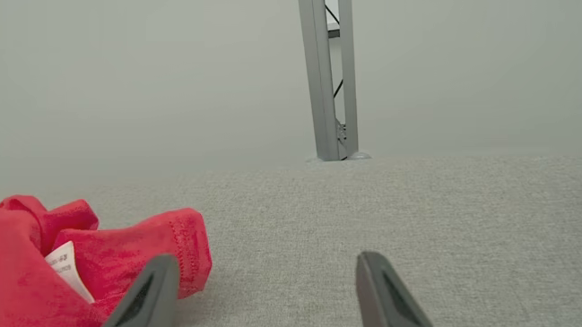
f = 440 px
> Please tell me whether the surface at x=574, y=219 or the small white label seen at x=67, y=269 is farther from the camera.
Probably the surface at x=574, y=219.
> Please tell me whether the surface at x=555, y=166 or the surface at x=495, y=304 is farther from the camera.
Probably the surface at x=555, y=166.
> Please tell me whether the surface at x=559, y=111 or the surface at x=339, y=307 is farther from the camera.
Probably the surface at x=559, y=111.
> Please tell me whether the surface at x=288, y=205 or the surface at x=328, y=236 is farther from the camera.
Probably the surface at x=288, y=205.
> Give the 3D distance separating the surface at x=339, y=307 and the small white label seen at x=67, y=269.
Best guess: 14 cm.
